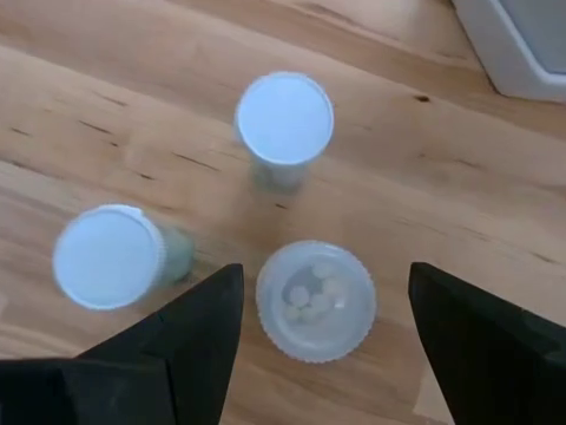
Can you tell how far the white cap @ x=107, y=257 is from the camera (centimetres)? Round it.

9

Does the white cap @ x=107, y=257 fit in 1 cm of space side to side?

no

